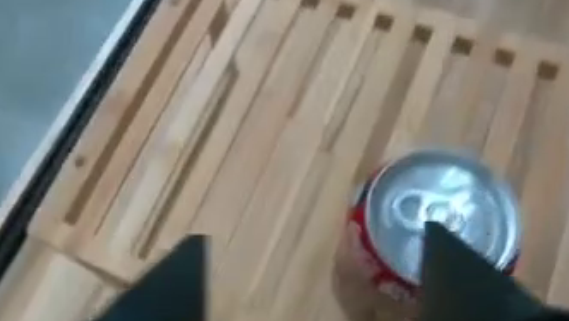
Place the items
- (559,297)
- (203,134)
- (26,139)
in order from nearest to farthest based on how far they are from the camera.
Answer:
(559,297), (203,134), (26,139)

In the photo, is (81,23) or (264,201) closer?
(264,201)

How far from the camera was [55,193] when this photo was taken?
35.3 centimetres

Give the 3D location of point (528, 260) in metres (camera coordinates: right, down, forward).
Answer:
(0.136, 0.056, 0.331)

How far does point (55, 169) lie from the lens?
523 mm

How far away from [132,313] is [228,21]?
0.344 meters

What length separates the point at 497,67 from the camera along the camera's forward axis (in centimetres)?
38.5

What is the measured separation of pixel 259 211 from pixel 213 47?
0.130 meters

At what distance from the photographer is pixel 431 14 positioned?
403 millimetres

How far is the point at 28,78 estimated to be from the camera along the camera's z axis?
158.8 centimetres

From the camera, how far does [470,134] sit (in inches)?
14.37

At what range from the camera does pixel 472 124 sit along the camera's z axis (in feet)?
1.209

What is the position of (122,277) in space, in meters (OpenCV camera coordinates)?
(-0.100, 0.072, 0.331)

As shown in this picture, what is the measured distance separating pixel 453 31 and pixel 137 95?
0.728 ft

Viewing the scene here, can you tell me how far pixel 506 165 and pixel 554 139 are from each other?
35 millimetres

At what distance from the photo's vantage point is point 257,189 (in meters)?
0.352

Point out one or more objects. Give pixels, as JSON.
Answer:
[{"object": "silver-topped red can", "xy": [453, 189]}]

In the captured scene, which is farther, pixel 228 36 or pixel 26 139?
pixel 26 139
